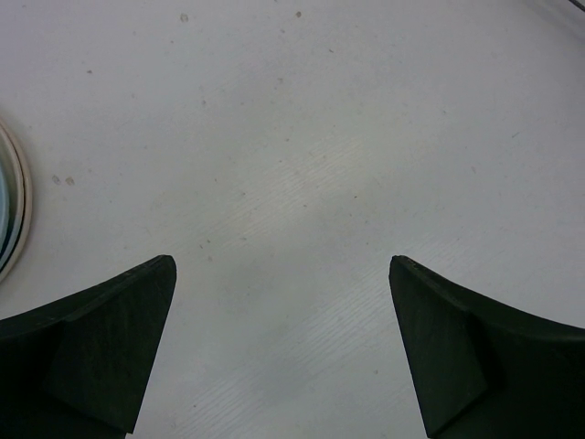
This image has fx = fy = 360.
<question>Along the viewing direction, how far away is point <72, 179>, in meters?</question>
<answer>Roughly 0.30 meters.</answer>
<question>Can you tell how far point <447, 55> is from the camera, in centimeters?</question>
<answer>Roughly 36 centimeters.</answer>
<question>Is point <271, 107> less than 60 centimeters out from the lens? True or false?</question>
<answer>True.</answer>
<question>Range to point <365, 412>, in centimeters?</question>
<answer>Roughly 32 centimeters.</answer>
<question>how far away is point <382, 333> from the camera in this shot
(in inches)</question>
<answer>Roughly 13 inches.</answer>
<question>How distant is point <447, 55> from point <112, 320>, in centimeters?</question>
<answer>Roughly 39 centimeters.</answer>
